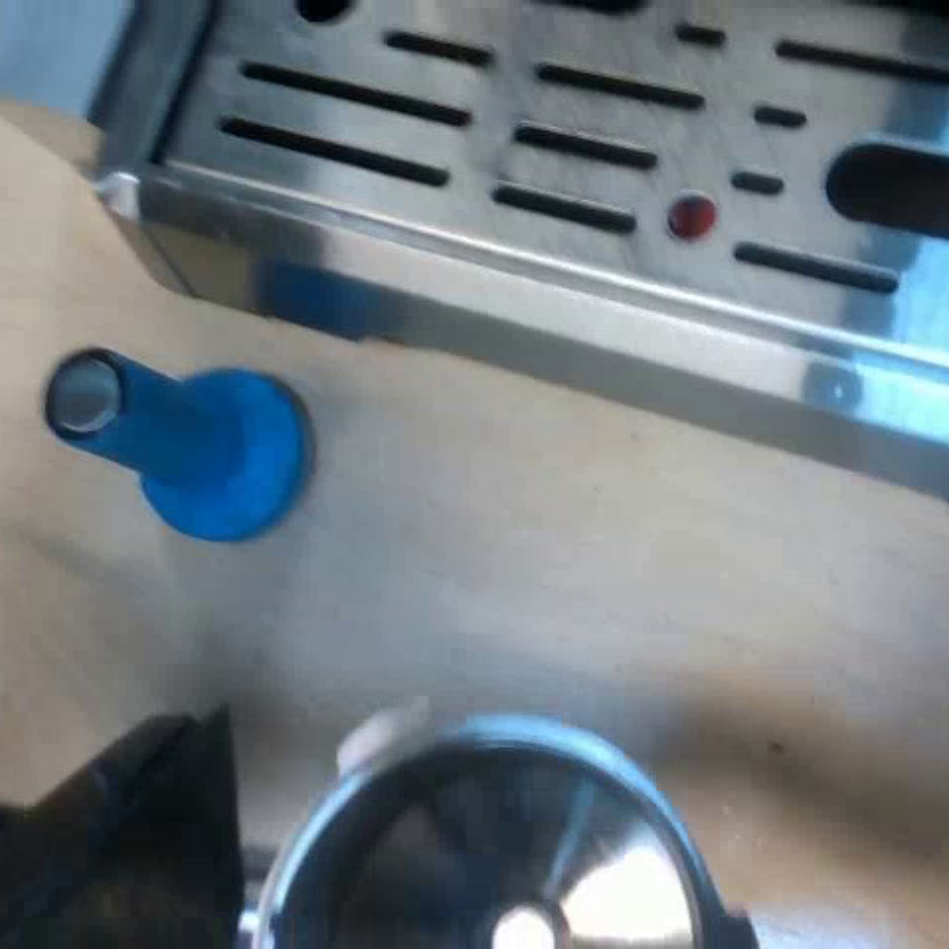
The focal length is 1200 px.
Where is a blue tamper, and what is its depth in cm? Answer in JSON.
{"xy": [216, 443], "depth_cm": 32.9}
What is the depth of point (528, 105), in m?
0.292
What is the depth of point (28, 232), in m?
0.395
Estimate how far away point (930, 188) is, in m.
0.264
